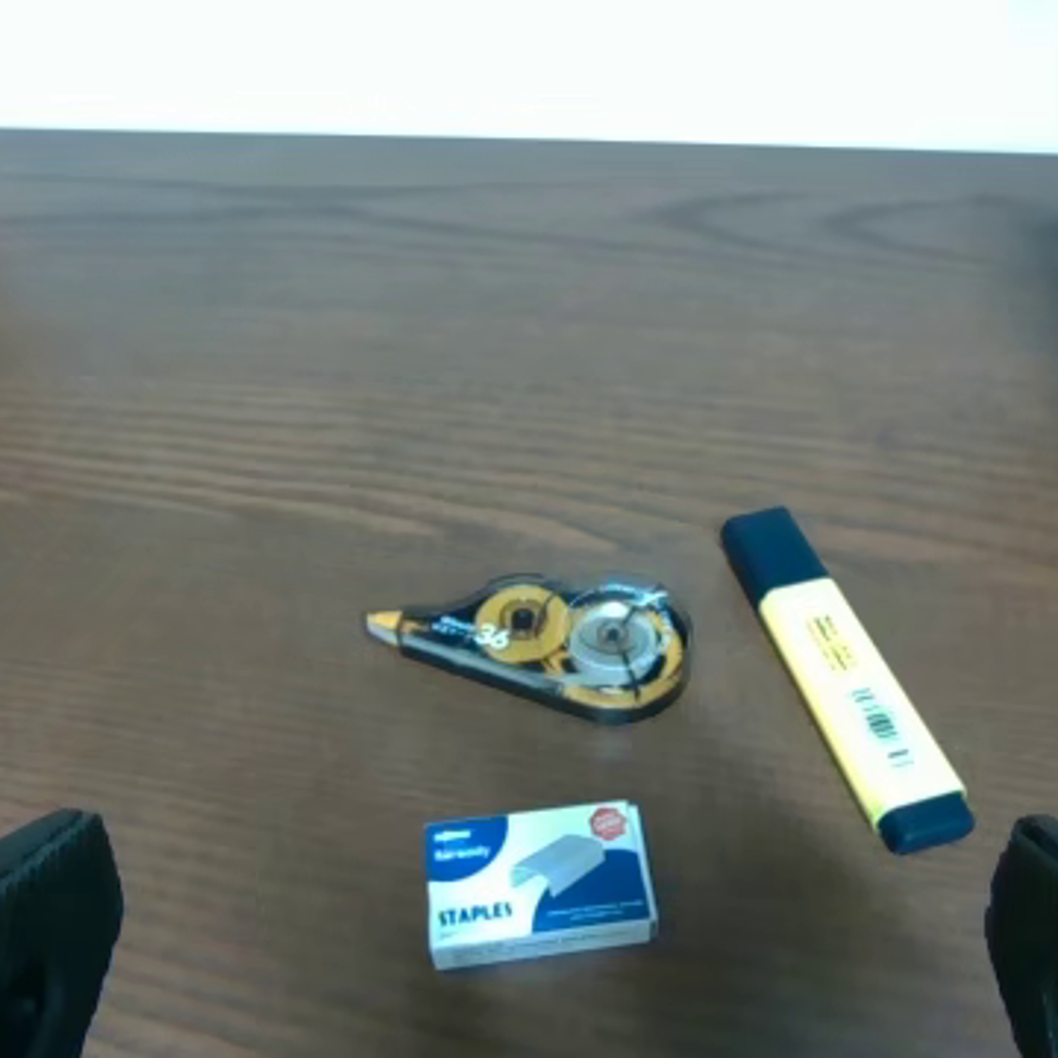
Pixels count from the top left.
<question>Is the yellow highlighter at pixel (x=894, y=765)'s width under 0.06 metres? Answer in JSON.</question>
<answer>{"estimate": true}</answer>
